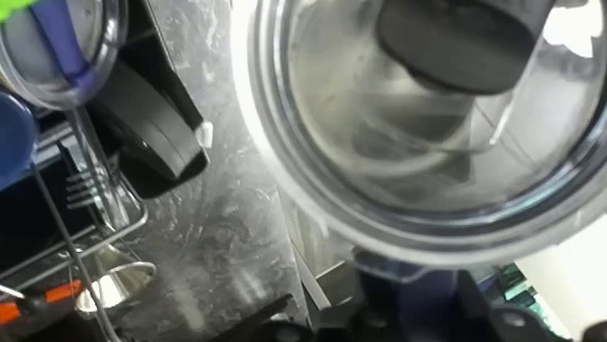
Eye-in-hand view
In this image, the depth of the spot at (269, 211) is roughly 1080 millimeters.
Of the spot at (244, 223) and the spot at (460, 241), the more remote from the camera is the spot at (244, 223).
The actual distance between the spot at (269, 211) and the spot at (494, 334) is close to 965 millimeters.
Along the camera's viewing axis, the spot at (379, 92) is 118 millimeters out.
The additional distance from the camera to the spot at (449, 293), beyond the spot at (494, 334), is 22 millimeters.
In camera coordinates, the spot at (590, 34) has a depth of 113 millimeters.
